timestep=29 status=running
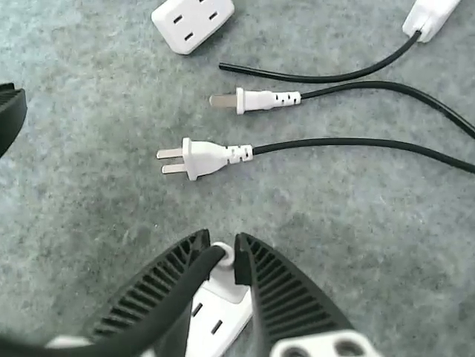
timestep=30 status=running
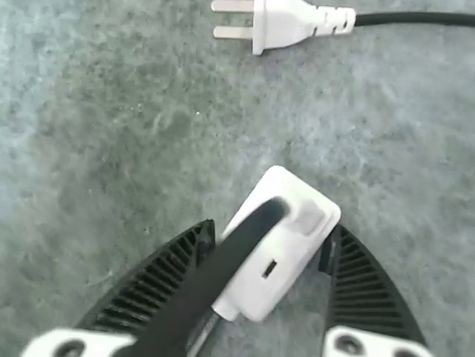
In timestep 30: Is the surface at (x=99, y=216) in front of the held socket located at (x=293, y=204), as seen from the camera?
no

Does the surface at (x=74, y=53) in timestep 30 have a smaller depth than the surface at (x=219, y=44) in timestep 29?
yes

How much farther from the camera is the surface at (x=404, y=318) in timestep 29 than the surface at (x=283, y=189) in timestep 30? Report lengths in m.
0.025 m

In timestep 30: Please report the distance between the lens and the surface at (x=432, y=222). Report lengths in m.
approximately 0.145 m

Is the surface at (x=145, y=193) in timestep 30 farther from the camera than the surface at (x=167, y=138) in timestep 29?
no

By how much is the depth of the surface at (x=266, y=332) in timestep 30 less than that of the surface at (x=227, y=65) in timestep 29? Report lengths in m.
0.059 m

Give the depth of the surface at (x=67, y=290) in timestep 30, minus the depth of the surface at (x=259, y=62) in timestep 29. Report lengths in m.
-0.048 m

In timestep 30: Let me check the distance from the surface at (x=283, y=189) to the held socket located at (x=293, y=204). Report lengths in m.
approximately 0.007 m

